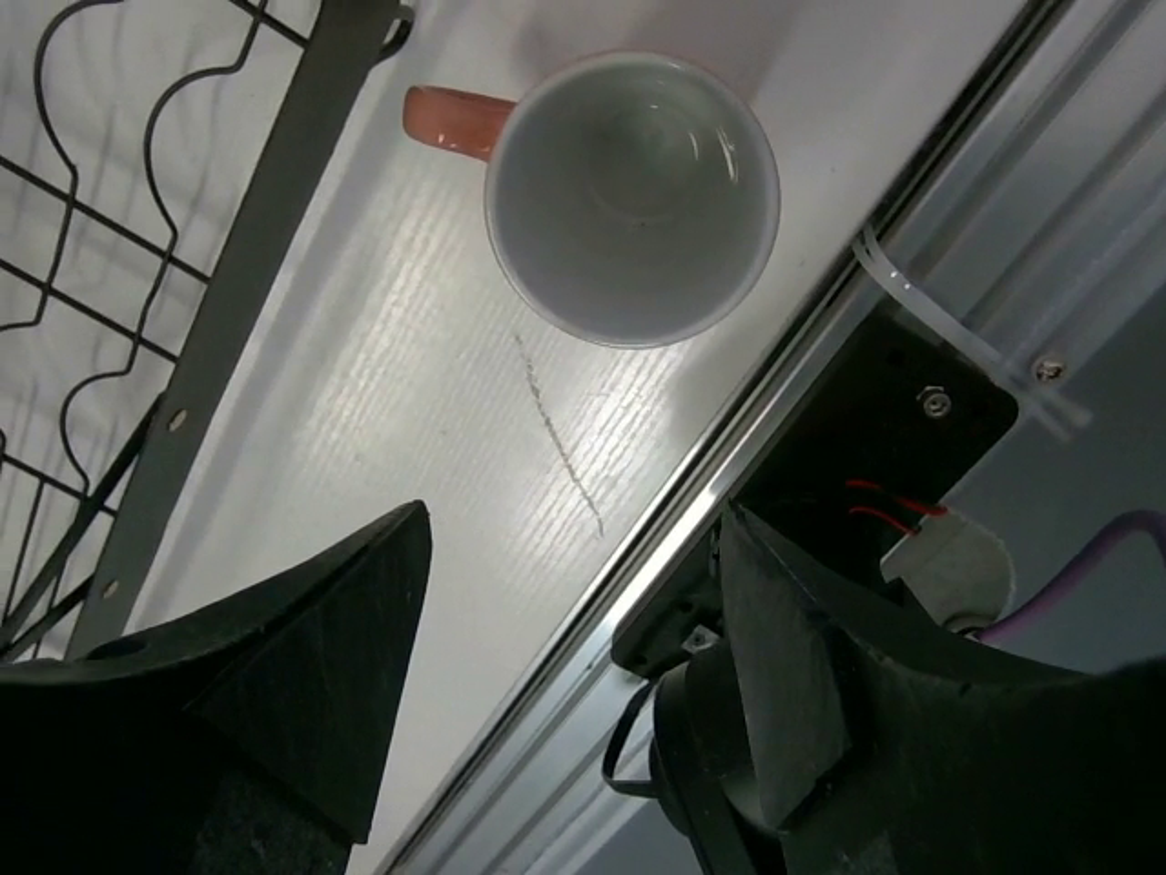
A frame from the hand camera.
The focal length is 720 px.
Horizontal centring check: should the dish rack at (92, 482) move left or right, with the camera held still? right
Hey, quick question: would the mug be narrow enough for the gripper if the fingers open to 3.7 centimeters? no
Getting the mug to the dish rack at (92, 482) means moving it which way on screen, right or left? left
